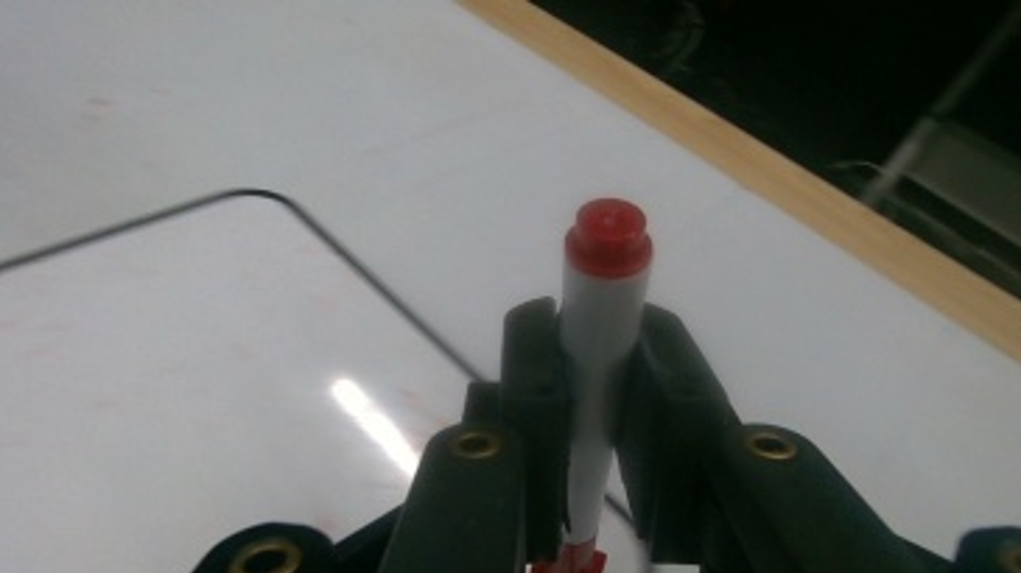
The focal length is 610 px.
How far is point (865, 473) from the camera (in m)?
0.215
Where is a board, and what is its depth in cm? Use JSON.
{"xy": [155, 364], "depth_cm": 17.7}
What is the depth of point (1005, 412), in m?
0.255
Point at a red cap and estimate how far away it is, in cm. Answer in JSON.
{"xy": [608, 244], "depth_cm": 7.8}
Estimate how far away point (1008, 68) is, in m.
1.218
